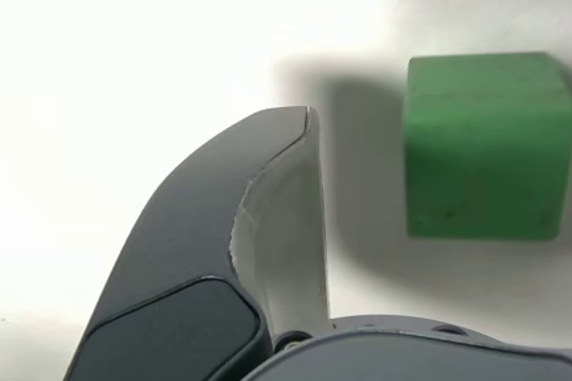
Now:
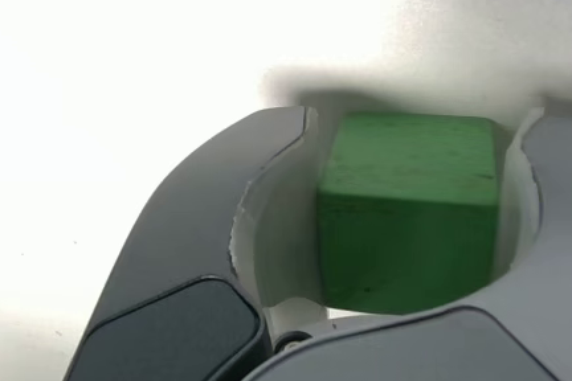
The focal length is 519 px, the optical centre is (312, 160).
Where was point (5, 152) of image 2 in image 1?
[36, 115]
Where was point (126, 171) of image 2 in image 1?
[157, 127]
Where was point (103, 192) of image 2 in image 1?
[133, 151]
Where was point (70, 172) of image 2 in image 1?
[101, 132]
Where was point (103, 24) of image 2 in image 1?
out of view
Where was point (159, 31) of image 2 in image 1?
out of view
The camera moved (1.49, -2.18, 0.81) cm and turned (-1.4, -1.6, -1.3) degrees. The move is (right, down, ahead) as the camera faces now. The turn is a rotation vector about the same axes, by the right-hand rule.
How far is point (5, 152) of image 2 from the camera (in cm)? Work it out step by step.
Match in image 1: (36, 115)
Lens distortion: small
Without the rotation = (36, 115) rotated by (1.4, 1.6, 1.3) degrees = (55, 97)
Parallax in y = 97 - 152 = -55 px
Pixels from centre = 97 - 160 = -63 px
Depth = (focal length * move down - pixels from centre * move ahead) / parallax = (519 * (-2.18) - (-63) * 0.81) / (-55) = (-1131.42 - (-51.03)) / (-55) = -1080.39 / (-55) = 19.6 cm
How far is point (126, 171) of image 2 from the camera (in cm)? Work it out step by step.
Match in image 1: (157, 127)
Lens distortion: small
Without the rotation = (157, 127) rotated by (1.4, 1.6, 1.3) degrees = (173, 111)
Parallax in y = 111 - 171 = -60 px
Pixels from centre = 111 - 160 = -49 px
Depth = (focal length * move down - pixels from centre * move ahead) / parallax = (519 * (-2.18) - (-49) * 0.81) / (-60) = (-1131.42 - (-39.69)) / (-60) = -1091.73 / (-60) = 18.2 cm
